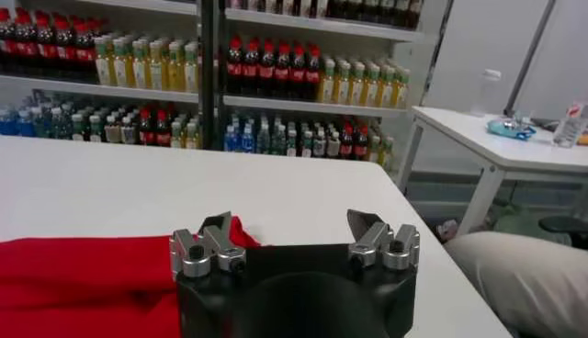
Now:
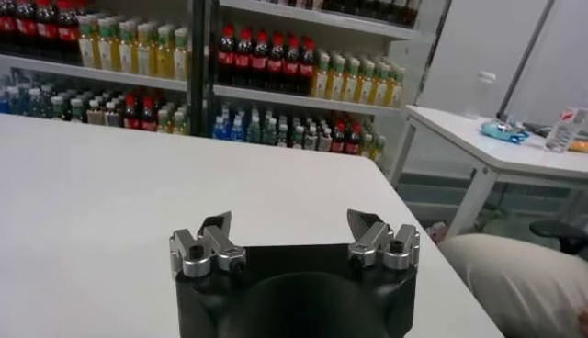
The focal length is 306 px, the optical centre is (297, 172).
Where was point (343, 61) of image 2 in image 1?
[348, 65]
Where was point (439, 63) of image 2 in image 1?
[444, 61]
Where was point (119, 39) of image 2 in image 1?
[133, 57]
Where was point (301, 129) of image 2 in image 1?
[310, 134]
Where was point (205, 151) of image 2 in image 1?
[222, 164]
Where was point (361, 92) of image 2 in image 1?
[367, 95]
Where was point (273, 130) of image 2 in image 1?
[282, 136]
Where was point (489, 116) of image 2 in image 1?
[496, 113]
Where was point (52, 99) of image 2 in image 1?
[72, 117]
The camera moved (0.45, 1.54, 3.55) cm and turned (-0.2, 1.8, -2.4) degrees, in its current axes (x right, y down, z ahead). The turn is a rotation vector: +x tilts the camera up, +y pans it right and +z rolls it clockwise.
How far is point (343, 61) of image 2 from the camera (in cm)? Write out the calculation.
Match in image 1: (348, 65)
Lens distortion: small
Corrected for the turn = (348, 65) rotated by (0.2, -1.8, 2.4) degrees = (343, 66)
Parallax in y = 66 - 61 = 5 px, too small to triangulate
Depth by eye ≈ 136.7 cm
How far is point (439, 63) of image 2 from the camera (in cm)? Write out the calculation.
Match in image 1: (444, 61)
Lens distortion: small
Corrected for the turn = (444, 61) rotated by (0.2, -1.8, 2.4) degrees = (437, 67)
Parallax in y = 67 - 63 = 4 px, too small to triangulate
Depth by eye ≈ 199.6 cm
